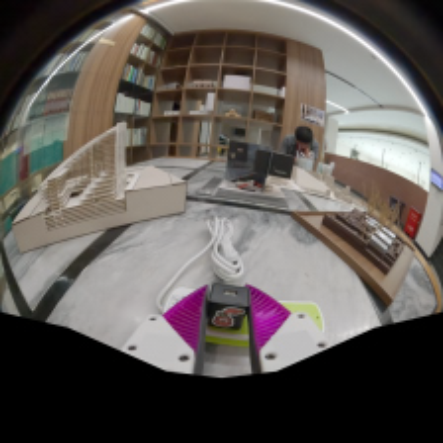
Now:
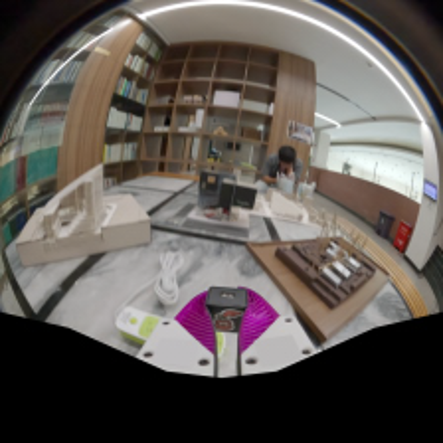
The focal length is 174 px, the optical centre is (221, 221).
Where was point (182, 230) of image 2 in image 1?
[218, 199]
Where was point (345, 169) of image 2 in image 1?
[353, 155]
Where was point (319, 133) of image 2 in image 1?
[327, 119]
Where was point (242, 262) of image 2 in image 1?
[293, 230]
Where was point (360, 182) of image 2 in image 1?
[371, 168]
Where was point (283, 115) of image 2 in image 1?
[295, 98]
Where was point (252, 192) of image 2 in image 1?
[290, 160]
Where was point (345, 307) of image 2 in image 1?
[393, 273]
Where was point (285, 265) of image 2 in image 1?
[335, 234]
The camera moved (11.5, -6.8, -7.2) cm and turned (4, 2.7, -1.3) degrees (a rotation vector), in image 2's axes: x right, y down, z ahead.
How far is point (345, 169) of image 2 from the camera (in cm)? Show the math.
Match in image 1: (353, 155)
Lens distortion: too large to triangulate
Depth by eye ≈ 567.6 cm
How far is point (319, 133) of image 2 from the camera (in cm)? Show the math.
Match in image 1: (327, 119)
Lens distortion: too large to triangulate
Depth by eye ≈ 572.8 cm
